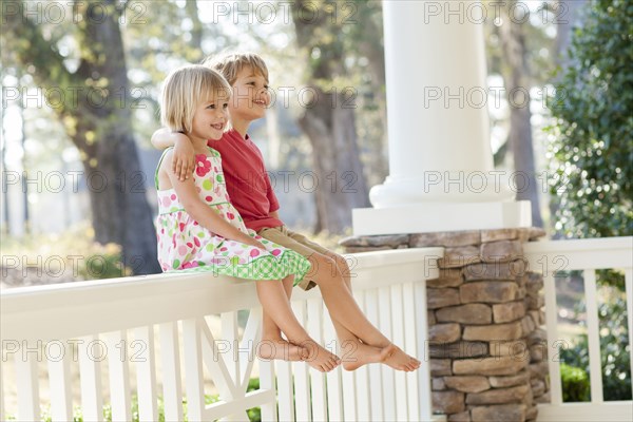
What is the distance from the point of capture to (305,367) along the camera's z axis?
5.05 metres

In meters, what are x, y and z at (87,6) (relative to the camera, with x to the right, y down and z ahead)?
(-2.52, -2.25, 17.05)

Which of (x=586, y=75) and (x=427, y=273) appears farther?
(x=586, y=75)

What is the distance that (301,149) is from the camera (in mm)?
48321

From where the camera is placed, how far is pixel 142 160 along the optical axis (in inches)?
2380

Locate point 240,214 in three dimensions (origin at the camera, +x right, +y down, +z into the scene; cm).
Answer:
(-24, 1, 481)

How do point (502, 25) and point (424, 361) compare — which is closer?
point (424, 361)

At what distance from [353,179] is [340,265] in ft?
51.3

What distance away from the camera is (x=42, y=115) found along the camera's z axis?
21.3m

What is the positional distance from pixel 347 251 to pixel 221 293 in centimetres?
262

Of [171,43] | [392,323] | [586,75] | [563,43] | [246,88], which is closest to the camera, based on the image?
[246,88]

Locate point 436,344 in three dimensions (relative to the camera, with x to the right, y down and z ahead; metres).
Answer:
(0.51, 0.57, 6.57)

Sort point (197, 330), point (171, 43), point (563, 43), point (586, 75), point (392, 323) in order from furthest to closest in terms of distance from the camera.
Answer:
point (171, 43), point (563, 43), point (586, 75), point (392, 323), point (197, 330)

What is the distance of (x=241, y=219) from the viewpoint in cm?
460

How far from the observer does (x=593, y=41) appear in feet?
29.5

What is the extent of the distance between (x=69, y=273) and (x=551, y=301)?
1065cm

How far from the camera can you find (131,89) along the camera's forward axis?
21078 mm

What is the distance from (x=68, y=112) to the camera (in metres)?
16.9

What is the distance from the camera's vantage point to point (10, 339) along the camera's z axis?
10.3 feet

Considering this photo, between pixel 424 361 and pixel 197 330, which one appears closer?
pixel 197 330

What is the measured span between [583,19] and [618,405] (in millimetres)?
4107

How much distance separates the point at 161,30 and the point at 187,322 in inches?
675

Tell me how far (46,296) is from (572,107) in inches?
239
